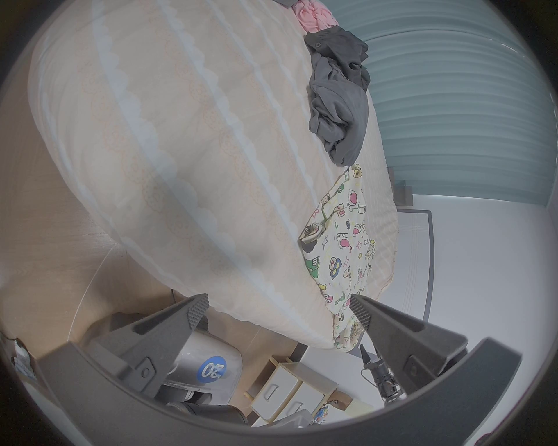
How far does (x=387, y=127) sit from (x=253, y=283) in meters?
1.779

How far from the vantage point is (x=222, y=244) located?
0.139 meters

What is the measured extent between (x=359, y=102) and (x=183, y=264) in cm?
36.2

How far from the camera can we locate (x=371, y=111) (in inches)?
29.18

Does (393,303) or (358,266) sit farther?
(393,303)

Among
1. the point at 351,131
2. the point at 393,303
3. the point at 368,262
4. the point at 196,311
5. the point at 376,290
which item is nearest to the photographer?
the point at 196,311

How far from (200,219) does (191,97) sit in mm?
111

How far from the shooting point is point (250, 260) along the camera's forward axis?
162 millimetres

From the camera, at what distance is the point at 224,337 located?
0.604 metres

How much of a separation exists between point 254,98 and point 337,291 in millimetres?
388

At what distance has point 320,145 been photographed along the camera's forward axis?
0.255m

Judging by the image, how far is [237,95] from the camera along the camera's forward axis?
0.418 feet

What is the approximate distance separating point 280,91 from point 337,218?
0.801 ft

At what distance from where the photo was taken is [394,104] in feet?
3.023

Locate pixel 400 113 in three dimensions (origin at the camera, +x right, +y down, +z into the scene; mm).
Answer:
(1123, -1016, 943)

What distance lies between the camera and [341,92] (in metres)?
0.193

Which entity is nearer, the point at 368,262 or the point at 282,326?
the point at 282,326

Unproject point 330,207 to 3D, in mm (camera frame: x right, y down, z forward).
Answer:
(99, -31, 277)

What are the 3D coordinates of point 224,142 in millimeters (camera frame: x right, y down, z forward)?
(-50, -76, 126)

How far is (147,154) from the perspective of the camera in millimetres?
84

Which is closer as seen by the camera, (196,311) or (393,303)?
(196,311)

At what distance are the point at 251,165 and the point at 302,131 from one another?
0.125m

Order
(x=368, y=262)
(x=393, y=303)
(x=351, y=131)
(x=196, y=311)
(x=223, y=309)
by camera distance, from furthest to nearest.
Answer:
(x=393, y=303) > (x=368, y=262) > (x=351, y=131) > (x=223, y=309) > (x=196, y=311)
